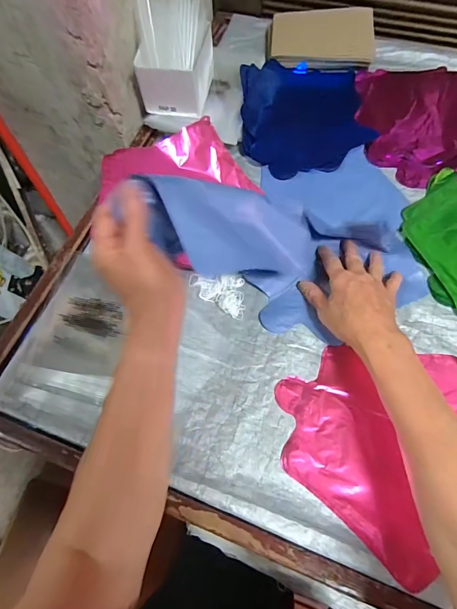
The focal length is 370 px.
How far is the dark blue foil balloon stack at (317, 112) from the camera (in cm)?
61.9
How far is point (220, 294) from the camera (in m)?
0.480
